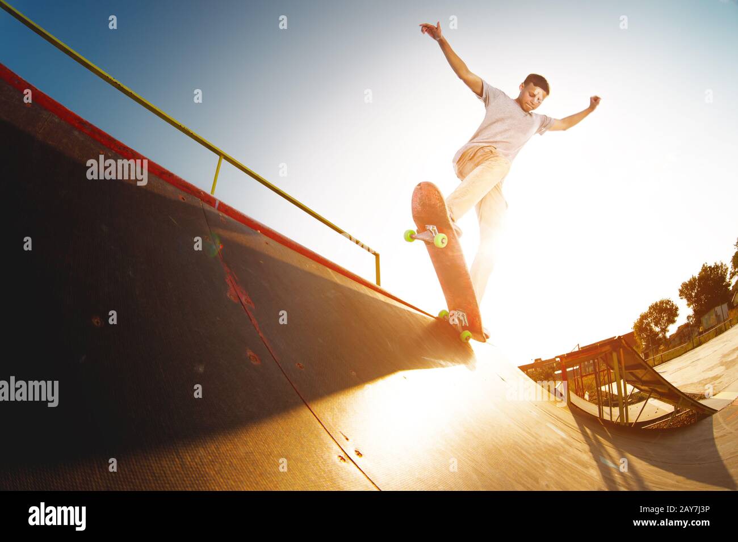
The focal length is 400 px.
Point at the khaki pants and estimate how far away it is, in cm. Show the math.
Position in the image: (486, 204)
Edge pixels: (479, 147), (481, 302)
Size in pixels = √((481 − 479)² + (302 − 147)²) = 155 px
Physical size ≈ 81.4 cm
Depth = focal length × physical size ÷ size in pixels = 400 × 81.4 ÷ 155 = 210.1 cm
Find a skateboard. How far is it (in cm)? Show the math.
Position in the image: (445, 260)
Edge pixels: (419, 184), (475, 340)
Size in pixels = √((475 − 419)² + (340 − 184)²) = 166 px
Physical size ≈ 79.4 cm
Depth = focal length × physical size ÷ size in pixels = 400 × 79.4 ÷ 166 = 191.3 cm
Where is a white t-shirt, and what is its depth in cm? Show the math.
Position in the image: (504, 125)
Edge pixels: (454, 155), (555, 118)
Size in pixels = √((555 − 454)² + (155 − 118)²) = 108 px
Physical size ≈ 57.9 cm
Depth = focal length × physical size ÷ size in pixels = 400 × 57.9 ÷ 108 = 214.4 cm
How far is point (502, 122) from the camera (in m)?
2.110
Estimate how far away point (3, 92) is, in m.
0.991
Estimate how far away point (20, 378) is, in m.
0.707
